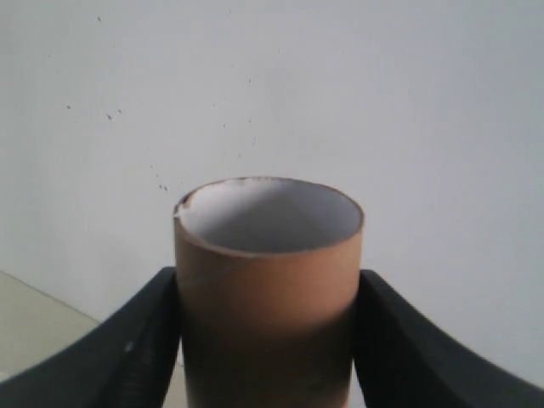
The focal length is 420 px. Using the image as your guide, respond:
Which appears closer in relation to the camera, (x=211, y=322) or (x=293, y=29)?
(x=211, y=322)

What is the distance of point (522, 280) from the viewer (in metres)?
0.417

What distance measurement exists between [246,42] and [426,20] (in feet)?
0.687

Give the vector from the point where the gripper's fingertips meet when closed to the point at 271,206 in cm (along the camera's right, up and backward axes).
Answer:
(0.1, 2.6, -0.4)

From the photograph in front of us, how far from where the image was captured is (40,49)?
71.7 cm

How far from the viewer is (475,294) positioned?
445mm

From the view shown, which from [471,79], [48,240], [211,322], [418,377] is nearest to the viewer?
[418,377]

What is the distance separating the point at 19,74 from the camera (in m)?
0.766

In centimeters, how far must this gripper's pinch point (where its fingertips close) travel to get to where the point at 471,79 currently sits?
36.2

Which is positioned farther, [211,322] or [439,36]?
[439,36]

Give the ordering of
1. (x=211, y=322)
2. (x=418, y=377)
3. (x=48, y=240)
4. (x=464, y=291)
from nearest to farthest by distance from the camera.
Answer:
(x=418, y=377) < (x=211, y=322) < (x=464, y=291) < (x=48, y=240)

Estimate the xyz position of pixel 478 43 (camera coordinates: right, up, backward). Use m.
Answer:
(0.191, 0.131, -0.387)

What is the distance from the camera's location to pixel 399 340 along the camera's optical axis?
0.272 ft

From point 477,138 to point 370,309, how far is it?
1.190 feet

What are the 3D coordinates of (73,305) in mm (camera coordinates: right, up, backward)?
(-420, -253, -901)

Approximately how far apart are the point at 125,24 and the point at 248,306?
2.011ft

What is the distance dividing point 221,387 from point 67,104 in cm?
73.1

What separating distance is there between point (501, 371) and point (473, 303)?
426 mm

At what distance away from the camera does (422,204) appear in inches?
17.69

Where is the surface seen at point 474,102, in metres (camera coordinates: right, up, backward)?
(0.194, 0.080, -0.402)

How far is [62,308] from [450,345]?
96.2 cm

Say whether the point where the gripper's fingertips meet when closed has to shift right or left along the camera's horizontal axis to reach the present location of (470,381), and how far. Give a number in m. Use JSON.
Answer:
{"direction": "right", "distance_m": 0.033}

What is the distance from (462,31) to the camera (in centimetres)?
39.1

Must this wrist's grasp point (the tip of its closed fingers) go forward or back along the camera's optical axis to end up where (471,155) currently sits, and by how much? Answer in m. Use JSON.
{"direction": "forward", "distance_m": 0.293}

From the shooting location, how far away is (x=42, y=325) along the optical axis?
838mm

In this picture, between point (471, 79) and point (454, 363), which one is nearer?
point (454, 363)

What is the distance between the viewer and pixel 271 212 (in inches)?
4.90
